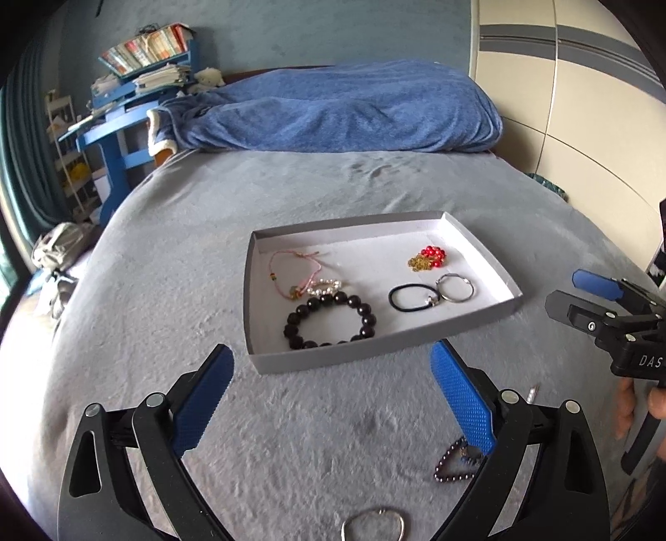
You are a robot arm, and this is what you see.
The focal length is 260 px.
The camera sees the shallow grey tray at pixel (375, 352) at a depth of 8.6 inches.
The camera sees the blue blanket at pixel (333, 108) at a depth of 30.0 inches.
The camera sees point (444, 86) at a depth of 29.2 inches.
